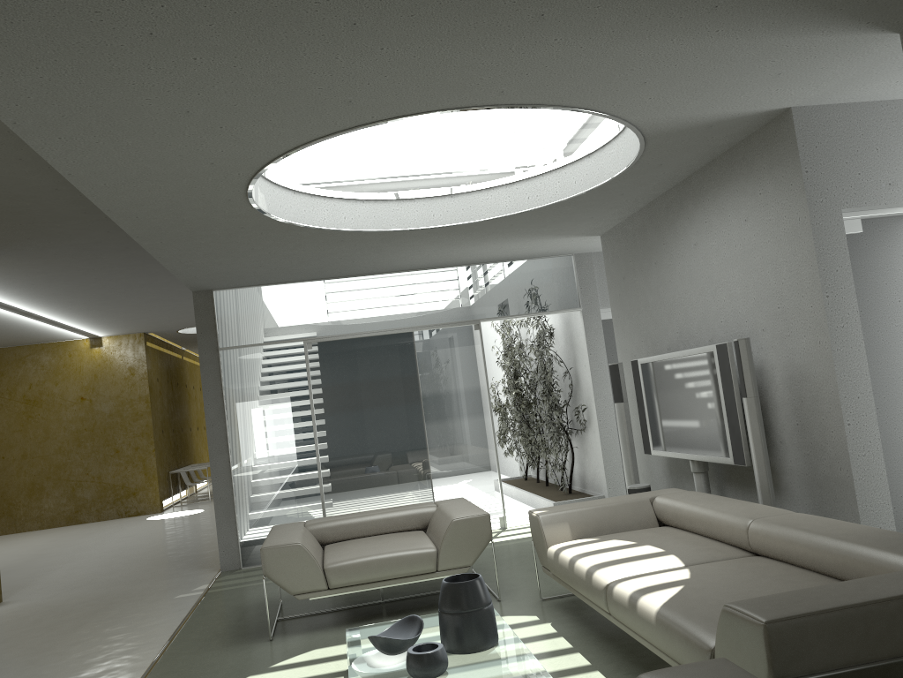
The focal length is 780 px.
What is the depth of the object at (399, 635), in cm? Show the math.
Edges: (375, 648), (423, 621)
Actual size ≈ 25.5 cm
Size in the image = √((423 − 375)² + (648 − 621)²) = 55 px
Distance from the camera = focal length × actual size ÷ size in the image = 780 × 25.5 ÷ 55 = 361.6 cm
